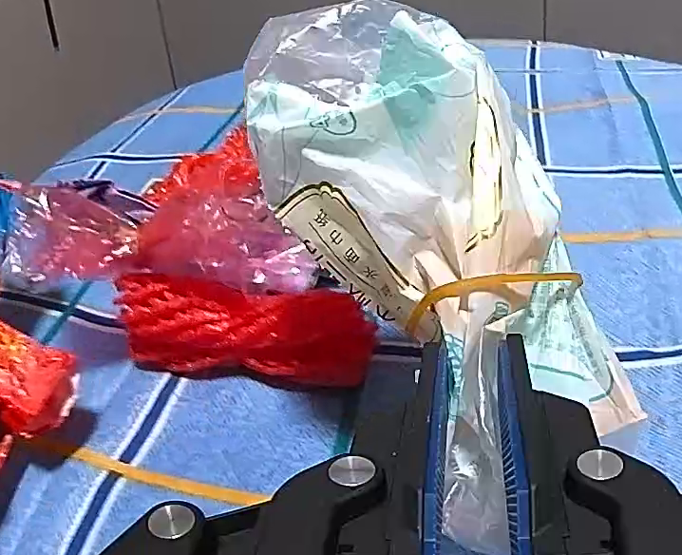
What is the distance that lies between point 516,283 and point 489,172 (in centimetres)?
2.7

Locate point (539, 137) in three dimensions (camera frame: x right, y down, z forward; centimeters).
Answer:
(13.0, -9.2, 36.4)

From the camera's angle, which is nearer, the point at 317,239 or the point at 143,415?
the point at 317,239

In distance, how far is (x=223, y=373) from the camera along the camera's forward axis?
9.42 inches

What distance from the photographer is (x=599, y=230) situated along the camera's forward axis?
10.78 inches

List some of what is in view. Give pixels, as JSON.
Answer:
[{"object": "yellow rubber band", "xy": [500, 283]}, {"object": "clear plastic bag", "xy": [395, 166]}]

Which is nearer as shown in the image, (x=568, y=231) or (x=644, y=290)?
(x=644, y=290)

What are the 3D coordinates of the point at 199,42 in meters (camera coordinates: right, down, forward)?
(-0.488, -0.743, 1.777)

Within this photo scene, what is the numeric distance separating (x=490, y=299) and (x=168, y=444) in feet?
0.463

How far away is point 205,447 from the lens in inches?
8.20

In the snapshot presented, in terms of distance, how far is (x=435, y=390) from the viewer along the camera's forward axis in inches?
3.94

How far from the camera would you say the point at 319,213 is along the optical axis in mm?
148

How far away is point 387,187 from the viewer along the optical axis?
13.8 cm

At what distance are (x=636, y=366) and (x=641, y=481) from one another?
14.8 cm

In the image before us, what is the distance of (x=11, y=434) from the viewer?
0.184 m

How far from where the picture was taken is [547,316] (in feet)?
0.427

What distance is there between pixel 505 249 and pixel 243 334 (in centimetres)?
12.2
